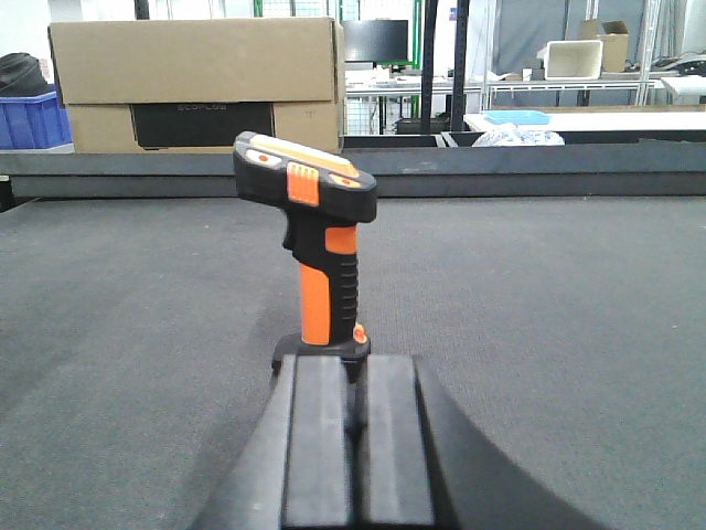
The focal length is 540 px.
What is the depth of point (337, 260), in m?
0.397
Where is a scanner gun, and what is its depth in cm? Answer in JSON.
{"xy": [314, 248], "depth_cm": 39.3}
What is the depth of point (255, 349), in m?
0.469
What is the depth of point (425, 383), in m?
0.100
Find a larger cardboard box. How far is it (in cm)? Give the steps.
Location: (200, 83)
Edges: (60, 89), (344, 84)
Span in pixels = sqrt((344 - 60)^2 + (89 - 84)^2) = 284 px
True span ≈ 49.4 cm
Distance = focal length * true span / span in pixels = 540 * 49.4 / 284 = 93.9 cm
